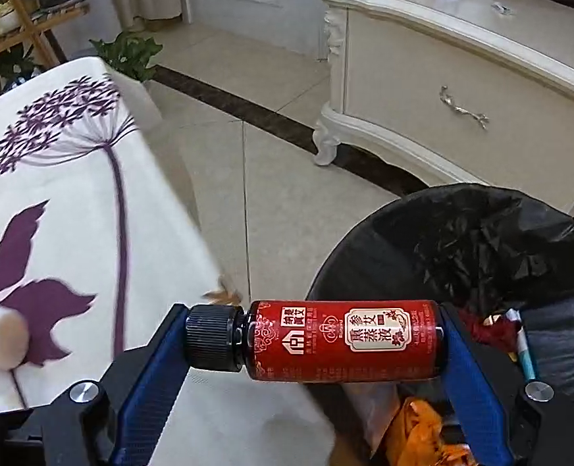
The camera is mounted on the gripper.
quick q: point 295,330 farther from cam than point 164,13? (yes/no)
no
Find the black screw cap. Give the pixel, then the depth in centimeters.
216,337, 10.6 cm
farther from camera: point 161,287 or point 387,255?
point 387,255
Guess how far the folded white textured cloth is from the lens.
I can't see the folded white textured cloth here.
